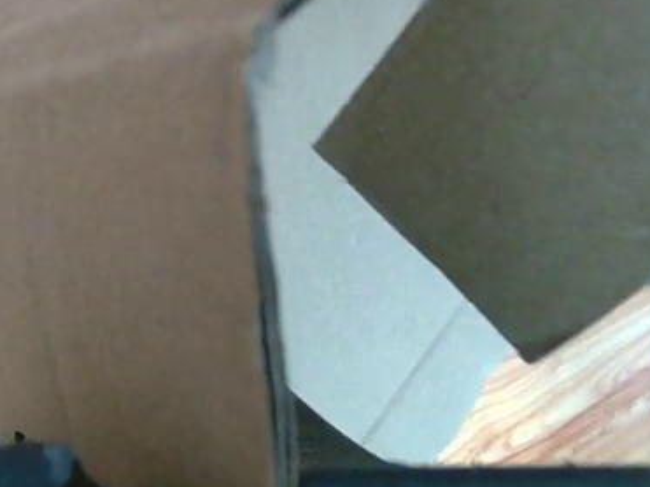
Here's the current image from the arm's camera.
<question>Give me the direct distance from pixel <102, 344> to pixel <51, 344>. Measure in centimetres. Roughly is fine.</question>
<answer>1 centimeter</answer>
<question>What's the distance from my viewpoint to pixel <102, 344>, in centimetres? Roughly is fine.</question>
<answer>6 centimeters</answer>
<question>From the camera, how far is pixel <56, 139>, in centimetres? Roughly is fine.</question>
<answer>6 centimeters</answer>
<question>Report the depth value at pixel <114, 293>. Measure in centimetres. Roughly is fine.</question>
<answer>6 centimeters</answer>
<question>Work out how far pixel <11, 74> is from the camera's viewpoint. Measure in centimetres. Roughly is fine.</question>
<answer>6 centimeters</answer>
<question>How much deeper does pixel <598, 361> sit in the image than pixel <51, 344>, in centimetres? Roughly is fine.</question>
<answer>30 centimeters</answer>
